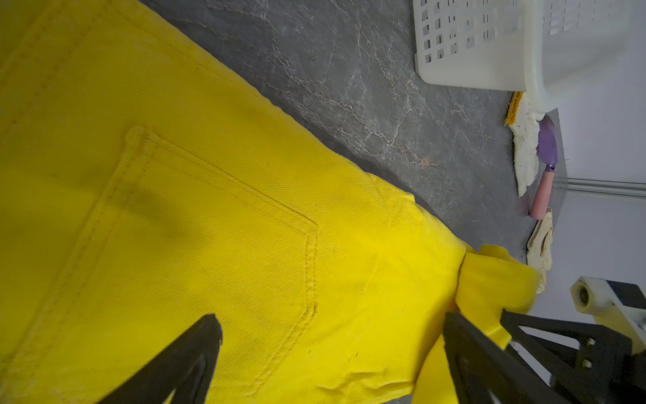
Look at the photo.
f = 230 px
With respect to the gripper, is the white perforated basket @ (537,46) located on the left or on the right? right
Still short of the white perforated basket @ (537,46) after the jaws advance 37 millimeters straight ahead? yep
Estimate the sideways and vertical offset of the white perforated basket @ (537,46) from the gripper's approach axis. 123 millimeters to the right, 103 millimeters up
